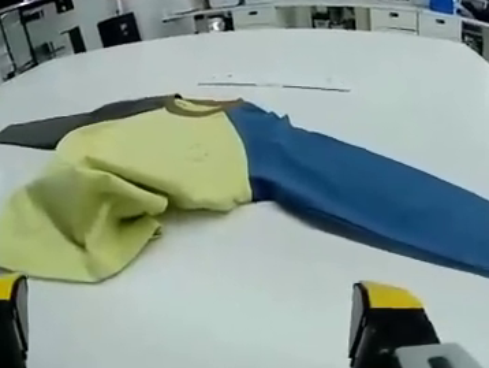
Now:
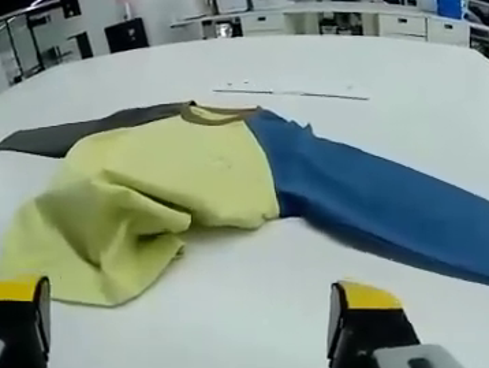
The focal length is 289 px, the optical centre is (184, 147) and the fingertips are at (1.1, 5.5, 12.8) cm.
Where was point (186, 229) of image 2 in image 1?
[163, 211]
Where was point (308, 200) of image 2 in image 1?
[280, 186]
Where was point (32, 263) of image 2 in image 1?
[22, 246]
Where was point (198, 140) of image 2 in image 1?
[180, 130]
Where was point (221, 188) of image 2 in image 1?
[199, 174]
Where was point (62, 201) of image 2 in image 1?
[49, 188]
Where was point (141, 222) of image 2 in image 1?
[122, 205]
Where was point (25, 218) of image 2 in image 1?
[16, 205]
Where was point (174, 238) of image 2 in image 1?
[151, 220]
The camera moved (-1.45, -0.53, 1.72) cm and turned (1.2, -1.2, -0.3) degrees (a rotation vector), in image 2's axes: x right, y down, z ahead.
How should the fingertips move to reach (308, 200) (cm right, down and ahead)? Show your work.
In image 1: (280, 186)
Lens distortion: too large to triangulate
Estimated depth ≈ 22.6 cm
Right of the camera ≈ 10.5 cm
Down from the camera ≈ 4.5 cm
Offset = (right, down, depth) - fingertips = (10.5, 4.5, 22.6) - (1.1, 5.5, 12.8) = (9.4, -1.0, 9.8) cm
Would the fingertips close on that exact spot? no
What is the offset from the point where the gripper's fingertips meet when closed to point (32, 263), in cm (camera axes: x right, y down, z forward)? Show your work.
In image 1: (22, 246)
Lens distortion: too large to triangulate
Estimated depth ≈ 22.8 cm
Right of the camera ≈ -14.3 cm
Down from the camera ≈ 10.8 cm
Offset = (right, down, depth) - fingertips = (-14.3, 10.8, 22.8) - (1.1, 5.5, 12.8) = (-15.4, 5.3, 10.0) cm
Would the fingertips close on that exact spot? no
